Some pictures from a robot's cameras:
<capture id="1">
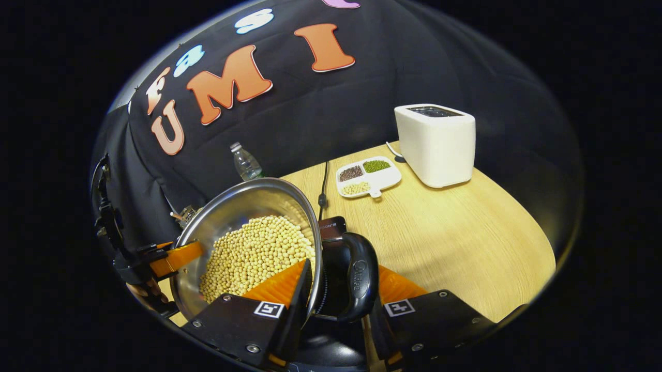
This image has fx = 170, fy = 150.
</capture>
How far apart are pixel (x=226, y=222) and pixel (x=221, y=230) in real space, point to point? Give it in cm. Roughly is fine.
2
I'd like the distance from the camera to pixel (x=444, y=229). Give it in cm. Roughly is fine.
22
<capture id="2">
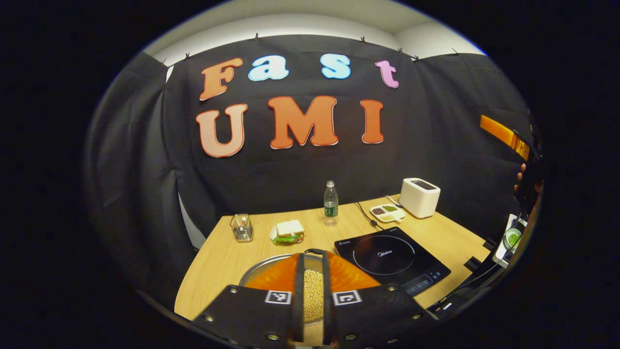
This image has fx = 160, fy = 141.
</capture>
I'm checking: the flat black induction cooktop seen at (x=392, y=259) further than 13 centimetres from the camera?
yes
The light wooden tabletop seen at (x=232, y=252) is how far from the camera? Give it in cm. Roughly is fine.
45
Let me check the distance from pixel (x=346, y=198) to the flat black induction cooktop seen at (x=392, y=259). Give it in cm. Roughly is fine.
57
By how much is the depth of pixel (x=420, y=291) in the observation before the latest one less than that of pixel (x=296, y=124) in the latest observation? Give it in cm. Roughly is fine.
63
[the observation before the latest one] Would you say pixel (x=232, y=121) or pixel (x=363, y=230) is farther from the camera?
pixel (x=232, y=121)
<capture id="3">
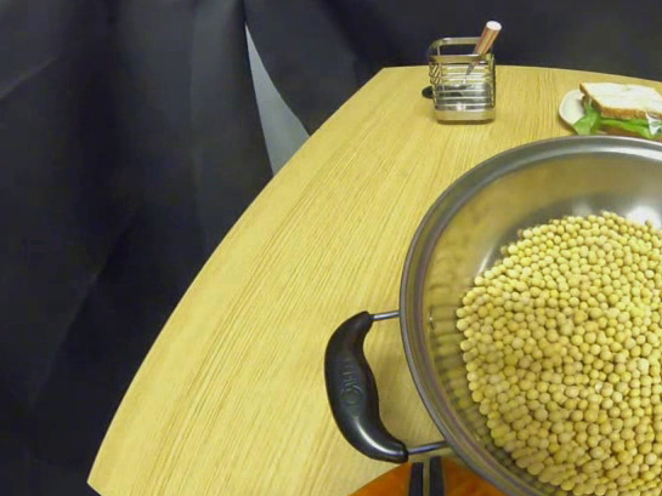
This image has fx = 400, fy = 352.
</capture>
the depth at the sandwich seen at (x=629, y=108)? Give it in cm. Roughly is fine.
28
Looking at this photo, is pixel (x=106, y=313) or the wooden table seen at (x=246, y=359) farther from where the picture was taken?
pixel (x=106, y=313)
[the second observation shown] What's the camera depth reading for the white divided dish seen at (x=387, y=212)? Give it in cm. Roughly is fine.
66
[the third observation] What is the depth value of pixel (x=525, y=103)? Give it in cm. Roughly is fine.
42
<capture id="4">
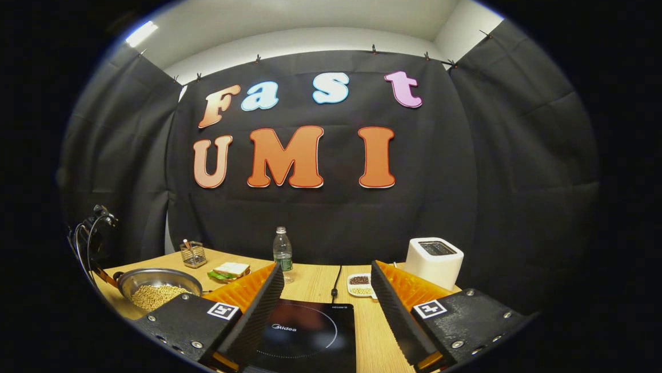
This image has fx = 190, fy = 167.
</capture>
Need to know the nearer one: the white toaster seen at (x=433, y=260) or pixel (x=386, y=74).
white toaster seen at (x=433, y=260)
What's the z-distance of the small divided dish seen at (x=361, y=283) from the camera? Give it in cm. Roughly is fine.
46
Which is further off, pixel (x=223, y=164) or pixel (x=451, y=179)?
pixel (x=223, y=164)
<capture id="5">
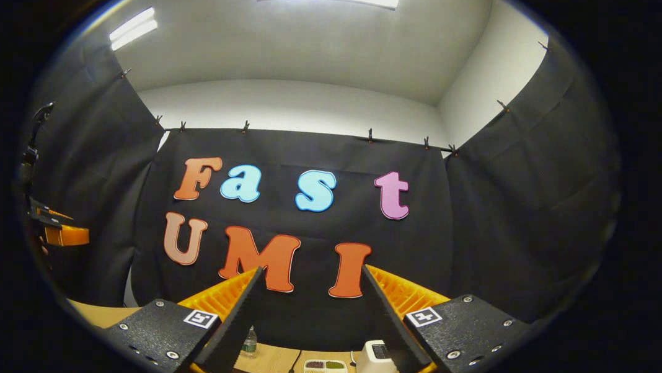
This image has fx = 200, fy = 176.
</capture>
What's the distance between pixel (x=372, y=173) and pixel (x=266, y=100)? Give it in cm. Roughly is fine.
160
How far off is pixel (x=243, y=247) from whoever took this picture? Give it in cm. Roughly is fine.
69
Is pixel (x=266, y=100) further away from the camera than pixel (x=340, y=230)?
yes
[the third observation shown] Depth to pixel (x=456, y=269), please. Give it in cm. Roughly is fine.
21
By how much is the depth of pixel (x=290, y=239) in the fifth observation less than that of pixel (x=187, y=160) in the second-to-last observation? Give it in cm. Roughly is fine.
11
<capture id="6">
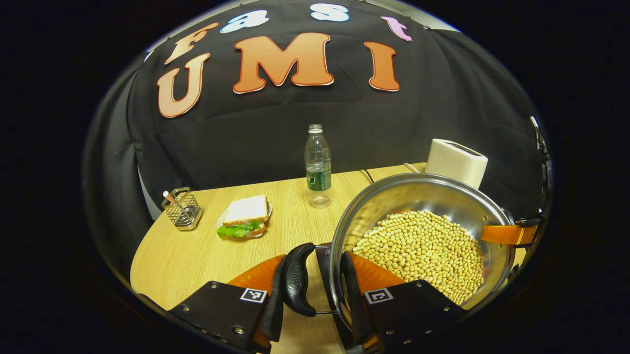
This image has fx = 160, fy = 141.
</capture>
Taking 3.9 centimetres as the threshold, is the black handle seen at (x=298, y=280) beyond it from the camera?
yes
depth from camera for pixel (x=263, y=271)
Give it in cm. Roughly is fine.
10
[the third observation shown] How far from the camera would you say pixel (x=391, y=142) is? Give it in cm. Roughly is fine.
41
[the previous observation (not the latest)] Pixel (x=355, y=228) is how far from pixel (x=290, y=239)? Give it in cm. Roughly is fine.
24
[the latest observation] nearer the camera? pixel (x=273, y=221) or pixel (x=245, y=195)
pixel (x=273, y=221)
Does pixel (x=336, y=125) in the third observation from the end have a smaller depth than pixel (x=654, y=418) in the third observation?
no
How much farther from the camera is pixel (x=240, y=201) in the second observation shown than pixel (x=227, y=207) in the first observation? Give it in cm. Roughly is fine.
58
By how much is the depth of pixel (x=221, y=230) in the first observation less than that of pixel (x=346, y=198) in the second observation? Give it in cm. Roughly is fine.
64
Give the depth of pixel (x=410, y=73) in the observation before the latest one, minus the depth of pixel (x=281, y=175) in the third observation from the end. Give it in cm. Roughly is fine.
109
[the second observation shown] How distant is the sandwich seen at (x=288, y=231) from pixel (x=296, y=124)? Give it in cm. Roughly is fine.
55
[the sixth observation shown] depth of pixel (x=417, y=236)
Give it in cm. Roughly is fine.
17
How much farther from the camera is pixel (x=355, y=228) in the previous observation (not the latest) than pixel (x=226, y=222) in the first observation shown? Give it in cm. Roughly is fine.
48
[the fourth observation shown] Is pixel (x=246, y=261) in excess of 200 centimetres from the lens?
no
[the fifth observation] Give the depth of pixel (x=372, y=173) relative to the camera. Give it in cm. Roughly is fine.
84
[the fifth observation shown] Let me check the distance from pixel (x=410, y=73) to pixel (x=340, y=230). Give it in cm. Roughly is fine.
212
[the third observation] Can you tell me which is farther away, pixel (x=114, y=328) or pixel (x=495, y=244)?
pixel (x=114, y=328)
